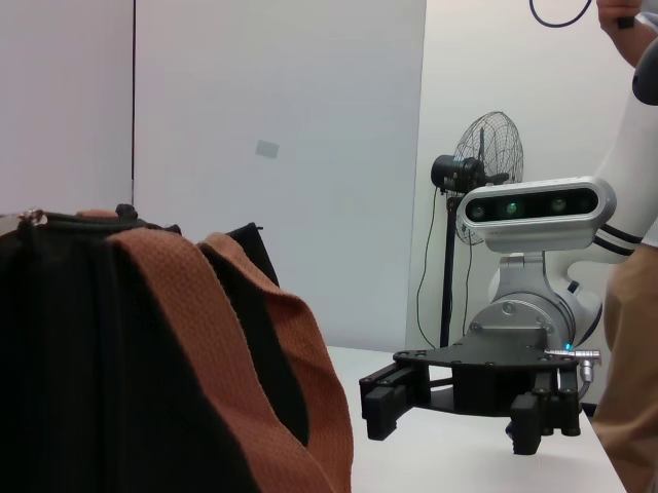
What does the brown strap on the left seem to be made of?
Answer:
It seems to be made of woven fabric.
Which one is more distant from the lens: the standing fan at pixel (485, 154) or the spot at (332, 92)?
Answer:
The standing fan at pixel (485, 154)
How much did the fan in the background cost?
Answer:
I can't tell the fan's price from a photo.
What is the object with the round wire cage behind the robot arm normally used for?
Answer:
Blowing air to cool people or a room.
Find the distance between the standing fan at pixel (485, 154) and the spot at (345, 167). (in cm)
Answer:
195.4 centimeters
